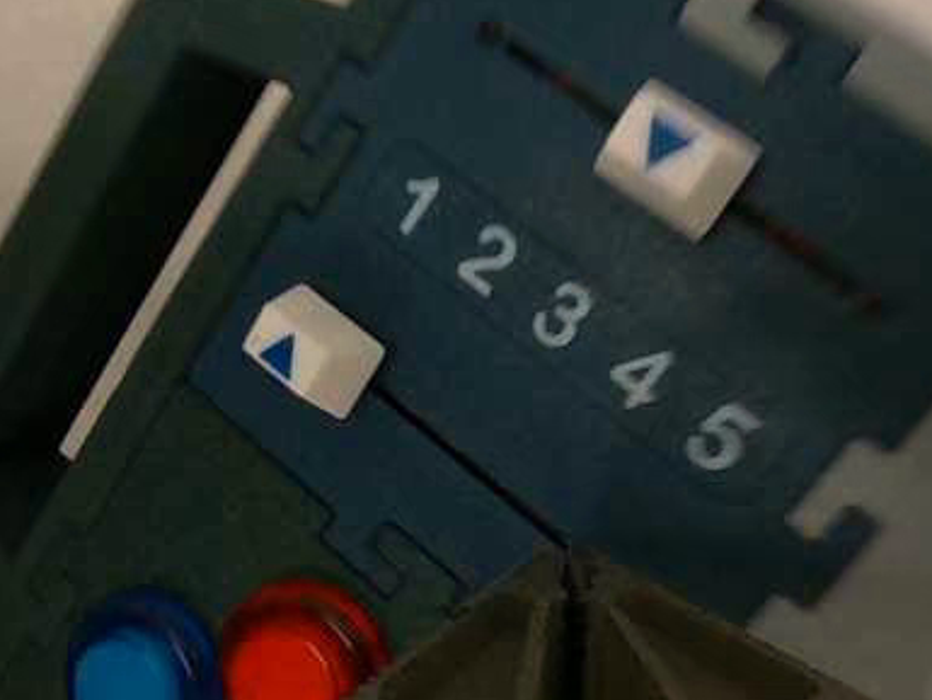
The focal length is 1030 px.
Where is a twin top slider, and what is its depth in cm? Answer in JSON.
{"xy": [676, 161], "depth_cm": 13.4}
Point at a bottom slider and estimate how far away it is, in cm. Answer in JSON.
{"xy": [315, 352], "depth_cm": 15.4}
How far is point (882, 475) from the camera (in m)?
0.143
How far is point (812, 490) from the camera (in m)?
0.146
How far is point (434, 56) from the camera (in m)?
0.159
